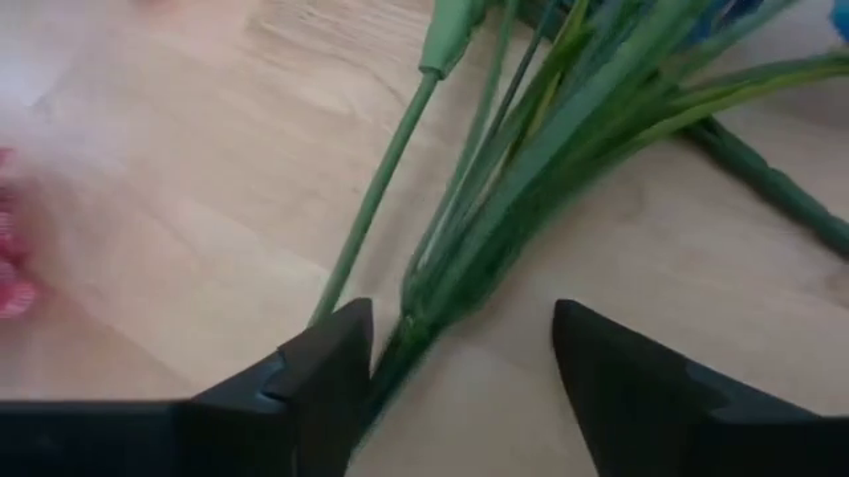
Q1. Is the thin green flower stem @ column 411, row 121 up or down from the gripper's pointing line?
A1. up

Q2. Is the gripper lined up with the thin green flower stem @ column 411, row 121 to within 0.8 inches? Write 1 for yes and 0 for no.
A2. 0

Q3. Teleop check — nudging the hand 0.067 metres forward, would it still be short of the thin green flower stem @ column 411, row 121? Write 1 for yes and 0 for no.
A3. 0

